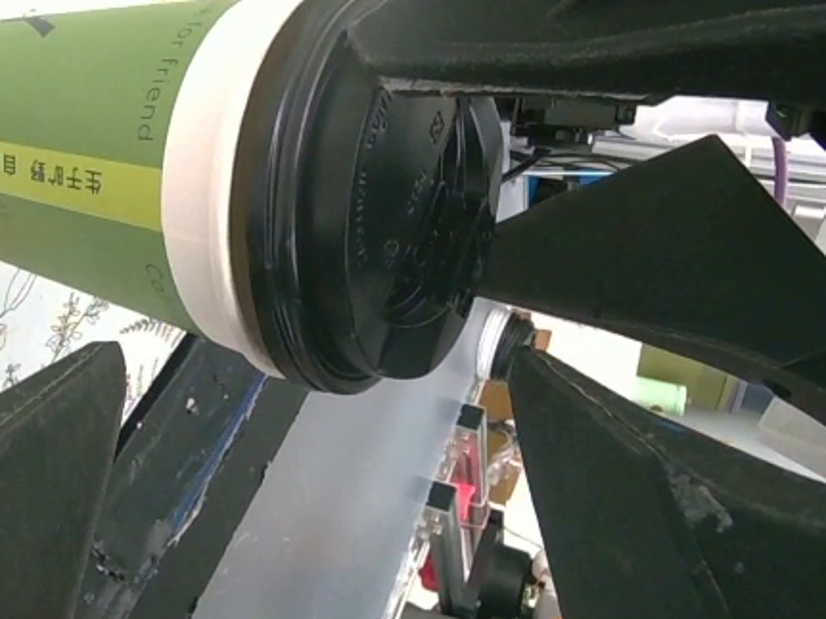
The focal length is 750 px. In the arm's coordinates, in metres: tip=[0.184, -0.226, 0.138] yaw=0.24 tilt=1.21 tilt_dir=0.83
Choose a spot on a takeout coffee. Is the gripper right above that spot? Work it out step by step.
Takeout coffee: at (71, 160)
Where the gripper would land: (317, 362)
Error right in the picture ≈ -0.008 m
Error up in the picture ≈ 0.038 m
Picture right, in the arm's axes = (cos(yaw), sin(yaw)) = (cos(0.24), sin(0.24)) = (0.971, 0.238)
Picture up, in the arm's axes = (-sin(yaw), cos(yaw)) = (-0.238, 0.971)
Move = error right * picture right + error up * picture up = -0.008 * (0.971, 0.238) + 0.038 * (-0.238, 0.971) = (-0.017, 0.035) m
New position = tip + move = (0.184, -0.226) + (-0.017, 0.035) = (0.167, -0.191) m
Distance to move = sqrt((-0.017)^2 + 0.035^2) = 0.039 m
Lined up (within 0.02 m)? 0.039 >= 0.02, so no
